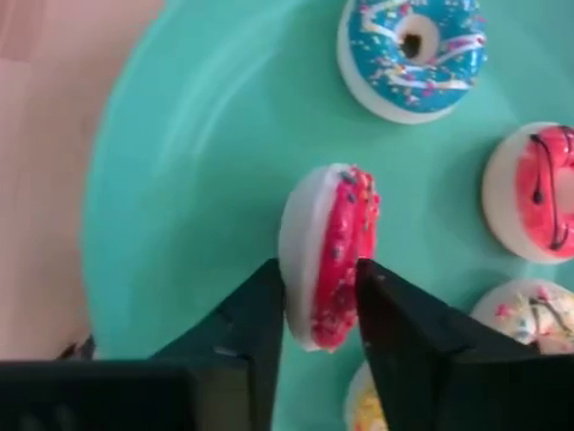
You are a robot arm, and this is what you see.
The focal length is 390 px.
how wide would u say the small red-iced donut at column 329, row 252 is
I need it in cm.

It's about 2.0cm across.

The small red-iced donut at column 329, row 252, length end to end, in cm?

Roughly 4.8cm at its longest.

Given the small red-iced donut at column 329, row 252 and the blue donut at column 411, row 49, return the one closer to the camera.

I'd say the small red-iced donut.

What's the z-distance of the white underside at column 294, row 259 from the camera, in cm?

The camera is 9.5cm from the white underside at column 294, row 259.

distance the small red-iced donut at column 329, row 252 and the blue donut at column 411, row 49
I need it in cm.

About 7.1cm, straight-line.

